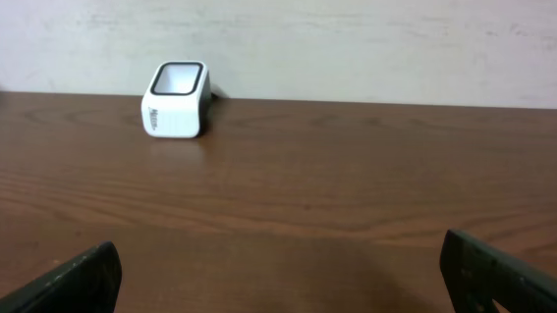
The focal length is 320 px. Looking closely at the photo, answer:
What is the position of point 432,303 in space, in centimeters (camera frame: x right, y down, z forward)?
(12.4, 11.8, 25.9)

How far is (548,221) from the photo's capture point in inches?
13.24

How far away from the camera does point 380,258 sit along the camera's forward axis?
0.298 meters

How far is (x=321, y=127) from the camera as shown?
1.700 feet

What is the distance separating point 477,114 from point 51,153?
0.687 m

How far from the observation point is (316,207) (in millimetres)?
356

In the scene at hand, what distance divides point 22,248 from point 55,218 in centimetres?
4.3

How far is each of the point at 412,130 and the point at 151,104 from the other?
1.310ft

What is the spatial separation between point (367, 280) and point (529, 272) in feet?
0.747

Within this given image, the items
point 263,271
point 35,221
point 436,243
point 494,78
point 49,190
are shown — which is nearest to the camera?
point 263,271

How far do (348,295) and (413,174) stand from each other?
0.669 ft

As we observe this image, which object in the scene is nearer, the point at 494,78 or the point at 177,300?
the point at 177,300

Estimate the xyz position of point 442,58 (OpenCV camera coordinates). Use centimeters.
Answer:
(28.2, -16.9, 54.4)

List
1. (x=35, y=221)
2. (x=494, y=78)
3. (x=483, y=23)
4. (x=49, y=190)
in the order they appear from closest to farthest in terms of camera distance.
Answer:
(x=35, y=221) < (x=49, y=190) < (x=483, y=23) < (x=494, y=78)

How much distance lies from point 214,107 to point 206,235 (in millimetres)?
317

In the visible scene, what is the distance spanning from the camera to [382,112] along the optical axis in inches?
22.20

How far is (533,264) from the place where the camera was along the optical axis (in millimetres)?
291

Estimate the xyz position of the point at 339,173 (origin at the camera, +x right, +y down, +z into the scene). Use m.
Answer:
(0.078, 0.021, 0.410)

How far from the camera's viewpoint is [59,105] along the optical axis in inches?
23.44

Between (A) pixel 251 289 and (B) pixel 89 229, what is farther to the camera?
(B) pixel 89 229

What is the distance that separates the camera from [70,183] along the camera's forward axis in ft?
1.290

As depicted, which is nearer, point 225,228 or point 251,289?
point 251,289

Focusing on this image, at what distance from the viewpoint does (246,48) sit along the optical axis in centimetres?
56.5
